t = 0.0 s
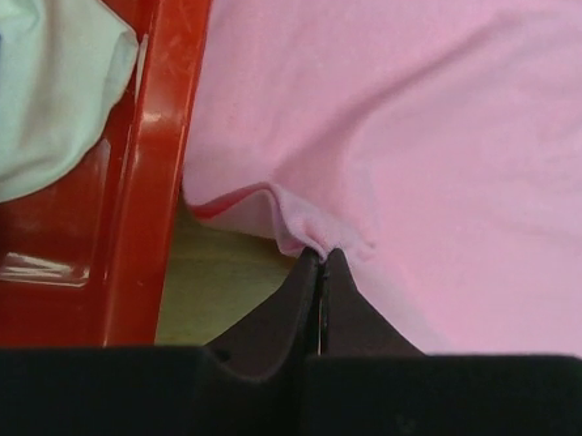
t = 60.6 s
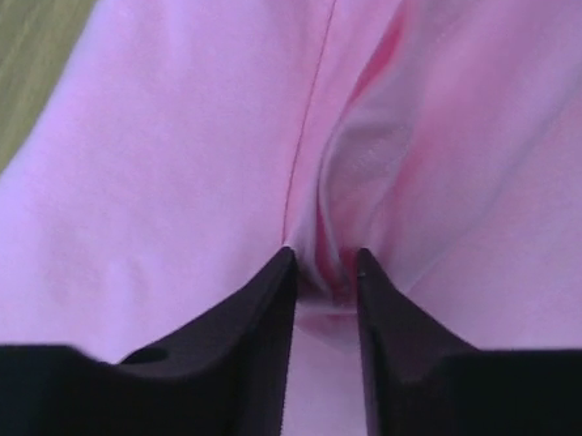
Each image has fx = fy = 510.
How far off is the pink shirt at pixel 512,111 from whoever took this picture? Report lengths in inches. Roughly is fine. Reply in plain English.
The z-distance from the camera to the pink shirt at pixel 512,111 is 5 in.
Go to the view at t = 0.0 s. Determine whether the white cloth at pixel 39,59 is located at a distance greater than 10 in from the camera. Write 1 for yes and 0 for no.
0
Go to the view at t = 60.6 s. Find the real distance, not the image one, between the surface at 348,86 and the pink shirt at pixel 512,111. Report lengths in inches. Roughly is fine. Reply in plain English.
Between the surface at 348,86 and the pink shirt at pixel 512,111, the distance is 2 in.
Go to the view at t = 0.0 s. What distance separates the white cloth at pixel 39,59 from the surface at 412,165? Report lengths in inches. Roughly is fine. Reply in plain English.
Between the white cloth at pixel 39,59 and the surface at 412,165, the distance is 6 in.
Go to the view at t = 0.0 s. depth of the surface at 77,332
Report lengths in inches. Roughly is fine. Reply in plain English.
Along the camera's viewing axis, the surface at 77,332 is 8 in out.
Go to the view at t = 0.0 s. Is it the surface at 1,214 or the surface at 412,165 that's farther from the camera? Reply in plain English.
Seen from the camera, of the surface at 1,214 and the surface at 412,165 the further one is the surface at 412,165.
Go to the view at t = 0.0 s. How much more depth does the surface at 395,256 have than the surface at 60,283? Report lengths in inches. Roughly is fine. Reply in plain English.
The surface at 395,256 is farther from the camera than the surface at 60,283 by 2 in.
